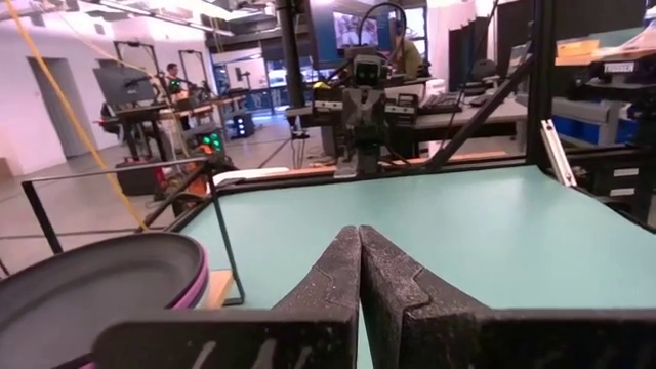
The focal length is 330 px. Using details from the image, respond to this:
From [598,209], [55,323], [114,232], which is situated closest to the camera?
[55,323]

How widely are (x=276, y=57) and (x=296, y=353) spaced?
482.6cm

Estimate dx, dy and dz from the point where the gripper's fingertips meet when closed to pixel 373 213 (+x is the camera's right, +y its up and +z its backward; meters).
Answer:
(0.067, -0.028, -0.491)

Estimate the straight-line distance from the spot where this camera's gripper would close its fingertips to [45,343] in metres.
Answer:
0.302

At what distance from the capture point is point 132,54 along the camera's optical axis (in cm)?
385.9

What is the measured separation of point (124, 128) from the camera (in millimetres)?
3451

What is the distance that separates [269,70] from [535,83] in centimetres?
428.2

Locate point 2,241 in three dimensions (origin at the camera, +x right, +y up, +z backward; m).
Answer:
(-2.642, -0.433, -2.648)

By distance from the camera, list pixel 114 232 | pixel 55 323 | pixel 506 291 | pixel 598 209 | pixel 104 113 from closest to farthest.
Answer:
pixel 55 323 → pixel 506 291 → pixel 598 209 → pixel 114 232 → pixel 104 113

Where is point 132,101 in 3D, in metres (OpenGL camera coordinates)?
(-2.059, 0.890, -3.424)

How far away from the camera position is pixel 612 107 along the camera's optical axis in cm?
168.9

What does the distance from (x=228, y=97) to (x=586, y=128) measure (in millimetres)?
3828

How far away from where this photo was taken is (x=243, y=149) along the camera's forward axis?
4.114 metres

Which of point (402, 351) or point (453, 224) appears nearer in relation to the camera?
point (402, 351)

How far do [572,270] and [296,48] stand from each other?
0.985 m

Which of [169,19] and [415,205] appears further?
[169,19]

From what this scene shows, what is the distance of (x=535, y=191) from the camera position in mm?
595

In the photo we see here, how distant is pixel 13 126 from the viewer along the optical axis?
406.8cm

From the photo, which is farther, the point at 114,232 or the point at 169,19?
the point at 169,19

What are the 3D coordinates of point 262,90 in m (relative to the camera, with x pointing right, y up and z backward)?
(-0.927, 1.324, -4.532)

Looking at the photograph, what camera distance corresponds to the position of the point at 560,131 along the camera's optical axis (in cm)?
220.2

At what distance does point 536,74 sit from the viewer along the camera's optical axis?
64.9cm

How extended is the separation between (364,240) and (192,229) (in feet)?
1.999

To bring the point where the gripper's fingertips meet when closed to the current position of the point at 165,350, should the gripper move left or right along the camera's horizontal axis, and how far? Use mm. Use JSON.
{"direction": "left", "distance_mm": 28}

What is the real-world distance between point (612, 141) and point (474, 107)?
1167 mm

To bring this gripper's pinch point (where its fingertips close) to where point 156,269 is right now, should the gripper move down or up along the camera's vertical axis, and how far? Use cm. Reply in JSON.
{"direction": "down", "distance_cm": 6.3}

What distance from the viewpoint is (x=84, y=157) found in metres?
4.735
